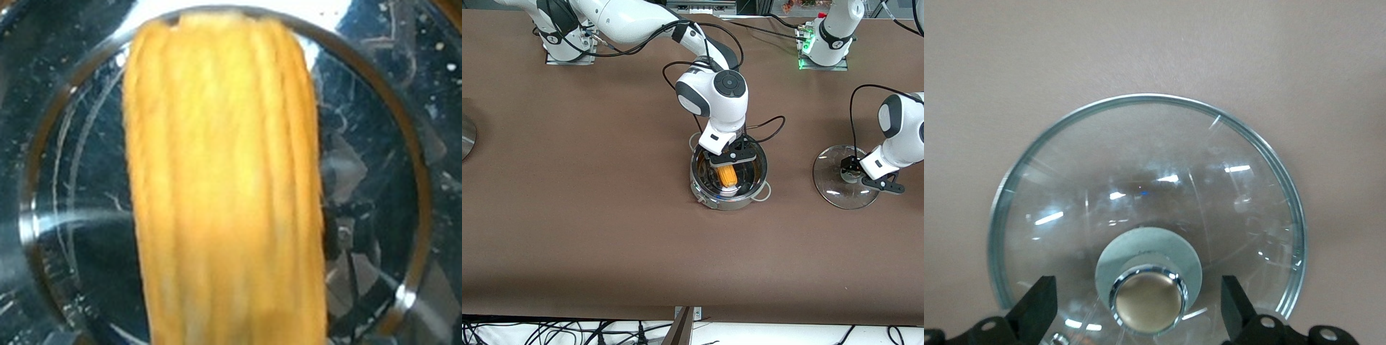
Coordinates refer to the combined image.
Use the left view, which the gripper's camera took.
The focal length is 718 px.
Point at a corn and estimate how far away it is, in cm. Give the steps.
Location: (222, 277)
Opposite edges: (143, 288), (326, 276)
Size in pixels = sqrt((326 - 143)^2 + (288 - 276)^2) = 183 px
Physical size ≈ 4.6 cm
Distance from the camera = focal length * physical size / size in pixels = 718 * 4.6 / 183 = 18.0 cm
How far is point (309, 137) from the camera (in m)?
0.183
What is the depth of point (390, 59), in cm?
21.9
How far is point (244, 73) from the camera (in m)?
0.175
